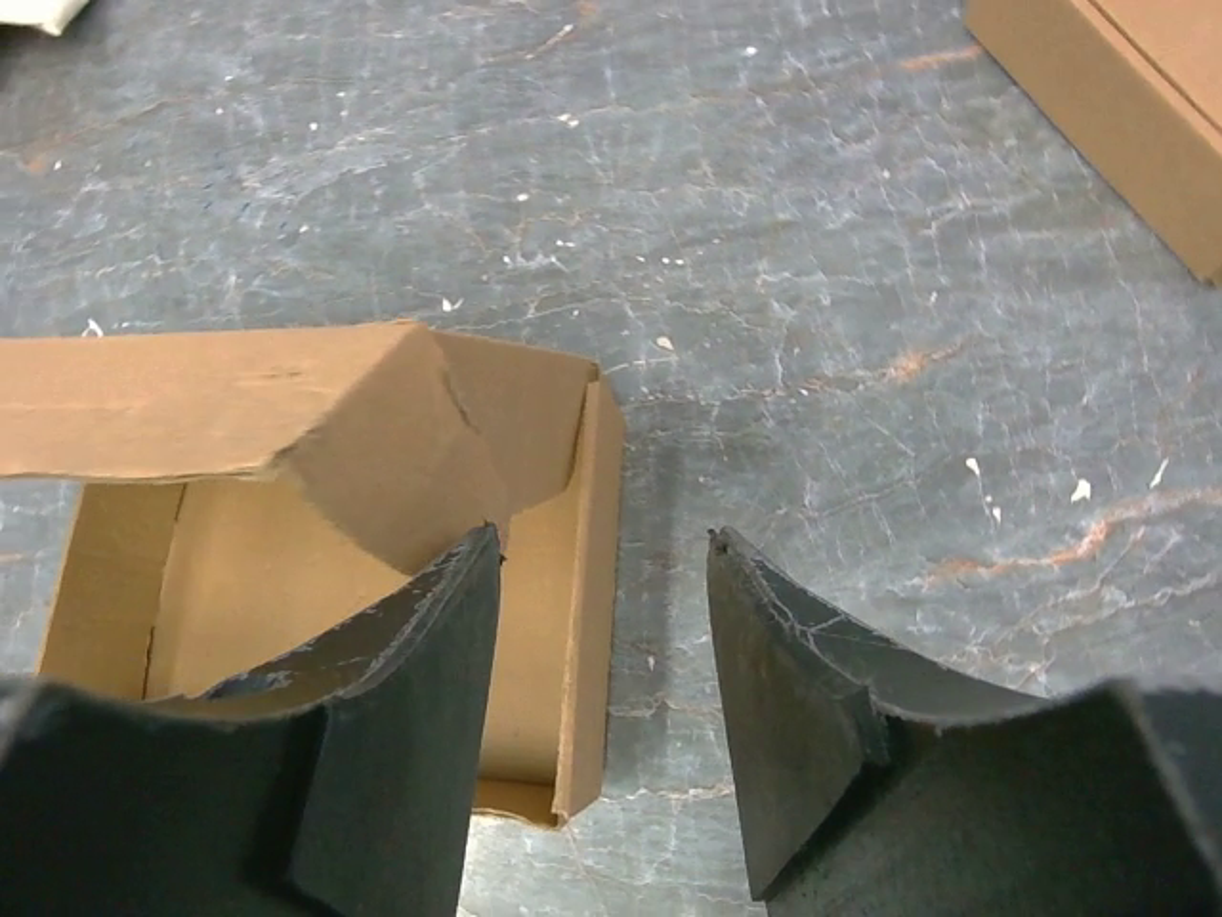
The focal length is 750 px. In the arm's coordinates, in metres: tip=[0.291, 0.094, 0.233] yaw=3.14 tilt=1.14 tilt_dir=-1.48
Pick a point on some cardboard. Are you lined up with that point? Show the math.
Cardboard: pixel (1121, 71)
Going straight down, the gripper lands at: (695, 601)
Gap right in the picture ≈ 0.194 m
Gap up in the picture ≈ 0.217 m
Picture right, in the arm's axes = (cos(yaw), sin(yaw)) = (cos(3.14), sin(3.14)) = (-1.000, 0.002)
Picture up, in the arm's axes = (-sin(yaw), cos(yaw)) = (-0.002, -1.000)
Move = gap right × picture right + gap up × picture up = 0.194 × (-1.000, 0.002) + 0.217 × (-0.002, -1.000) = (-0.194, -0.217) m
Goal = tip + move = (0.291, 0.094) + (-0.194, -0.217) = (0.097, -0.123) m
Distance to move = √((-0.194)² + (-0.217)²) = 0.291 m
Lined up (within 0.02 m)? 0.291 ≥ 0.02, so no
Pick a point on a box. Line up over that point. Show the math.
Box: pixel (188, 562)
Going straight down, the gripper lands at: (695, 601)
Gap right in the picture ≈ -0.285 m
Gap up in the picture ≈ 0.024 m
Picture right, in the arm's axes = (cos(yaw), sin(yaw)) = (cos(3.14), sin(3.14)) = (-1.000, 0.002)
Picture up, in the arm's axes = (-sin(yaw), cos(yaw)) = (-0.002, -1.000)
Move = gap right × picture right + gap up × picture up = -0.285 × (-1.000, 0.002) + 0.024 × (-0.002, -1.000) = (0.285, -0.025) m
Goal = tip + move = (0.291, 0.094) + (0.285, -0.025) = (0.576, 0.069) m
Distance to move = √(0.285² + (-0.025)²) = 0.286 m
Already lined up (within 0.02 m)? 0.286 ≥ 0.02, so no
